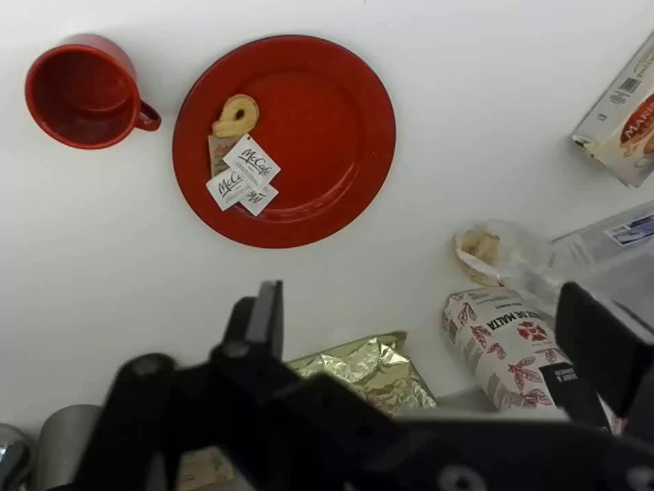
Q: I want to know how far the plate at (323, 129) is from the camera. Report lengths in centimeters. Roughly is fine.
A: approx. 57 cm
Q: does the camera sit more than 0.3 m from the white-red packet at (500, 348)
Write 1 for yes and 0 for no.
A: 1
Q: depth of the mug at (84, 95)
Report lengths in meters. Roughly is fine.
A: approx. 0.48 m
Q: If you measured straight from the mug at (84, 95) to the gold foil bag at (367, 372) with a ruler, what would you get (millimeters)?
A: approx. 520 mm
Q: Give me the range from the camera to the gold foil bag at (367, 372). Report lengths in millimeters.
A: approx. 749 mm
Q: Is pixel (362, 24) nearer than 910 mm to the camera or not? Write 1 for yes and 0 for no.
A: 1
